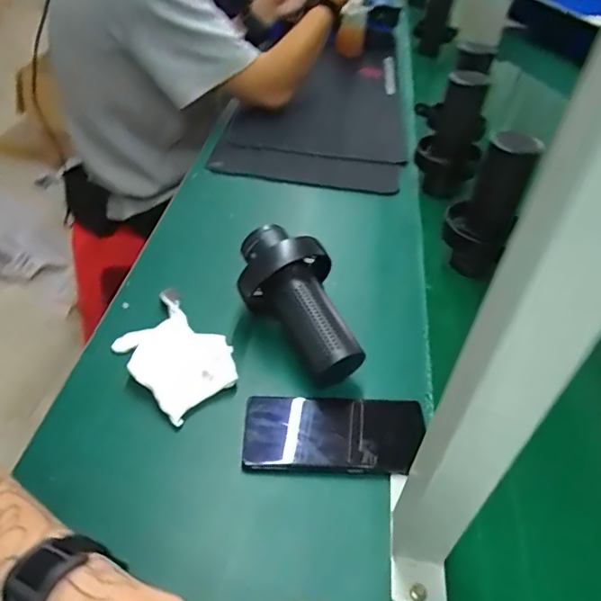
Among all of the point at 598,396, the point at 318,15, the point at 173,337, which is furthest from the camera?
the point at 318,15

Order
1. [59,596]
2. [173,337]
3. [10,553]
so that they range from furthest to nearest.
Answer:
[173,337] → [10,553] → [59,596]

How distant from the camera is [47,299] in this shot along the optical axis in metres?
1.49

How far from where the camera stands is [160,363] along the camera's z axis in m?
0.49

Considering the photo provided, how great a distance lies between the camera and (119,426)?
0.49 meters

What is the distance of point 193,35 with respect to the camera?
757 millimetres

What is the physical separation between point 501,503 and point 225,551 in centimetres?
49.6

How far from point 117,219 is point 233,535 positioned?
762mm

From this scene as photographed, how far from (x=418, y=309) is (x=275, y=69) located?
59.4cm

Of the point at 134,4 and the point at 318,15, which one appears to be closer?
the point at 134,4

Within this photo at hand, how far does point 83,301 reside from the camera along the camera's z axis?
3.793ft

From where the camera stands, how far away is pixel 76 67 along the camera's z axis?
841mm

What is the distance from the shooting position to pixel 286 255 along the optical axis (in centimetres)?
50.4

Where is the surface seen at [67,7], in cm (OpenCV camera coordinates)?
(-35.2, -44.3, 78.8)

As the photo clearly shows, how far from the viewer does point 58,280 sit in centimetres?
151.8

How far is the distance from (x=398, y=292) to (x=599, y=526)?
43.9 cm

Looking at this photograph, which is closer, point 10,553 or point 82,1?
point 10,553

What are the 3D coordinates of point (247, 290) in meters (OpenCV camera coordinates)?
(-0.053, -0.010, 0.523)

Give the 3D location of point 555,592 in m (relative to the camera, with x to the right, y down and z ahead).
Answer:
(0.359, 0.410, 0.731)

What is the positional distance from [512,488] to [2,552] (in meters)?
0.69

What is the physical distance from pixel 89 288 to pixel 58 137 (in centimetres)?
92.3

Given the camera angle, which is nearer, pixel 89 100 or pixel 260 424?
pixel 260 424

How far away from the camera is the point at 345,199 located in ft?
2.44
